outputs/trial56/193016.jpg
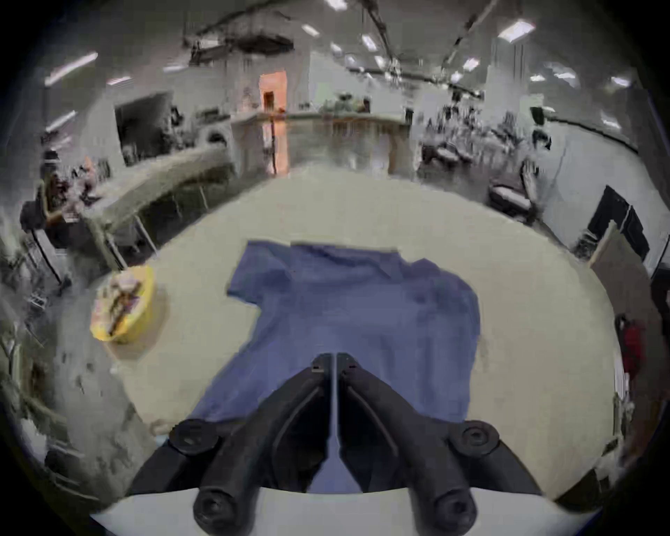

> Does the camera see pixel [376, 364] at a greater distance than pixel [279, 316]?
No
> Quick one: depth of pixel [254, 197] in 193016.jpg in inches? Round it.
26
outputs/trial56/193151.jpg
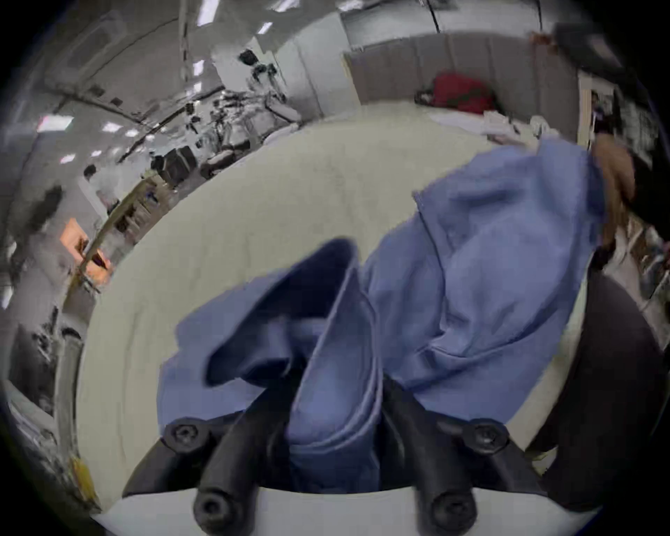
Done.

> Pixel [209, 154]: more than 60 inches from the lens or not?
Yes
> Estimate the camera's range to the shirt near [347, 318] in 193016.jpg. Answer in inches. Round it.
13
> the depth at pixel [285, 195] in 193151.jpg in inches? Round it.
13
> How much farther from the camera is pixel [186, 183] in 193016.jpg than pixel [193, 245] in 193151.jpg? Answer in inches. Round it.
27
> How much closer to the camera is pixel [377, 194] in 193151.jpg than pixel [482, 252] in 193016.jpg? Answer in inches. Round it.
9
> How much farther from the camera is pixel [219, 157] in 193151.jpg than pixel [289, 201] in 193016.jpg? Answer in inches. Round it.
83
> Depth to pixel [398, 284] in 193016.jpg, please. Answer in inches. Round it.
15
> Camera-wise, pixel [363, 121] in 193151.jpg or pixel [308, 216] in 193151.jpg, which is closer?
pixel [308, 216] in 193151.jpg
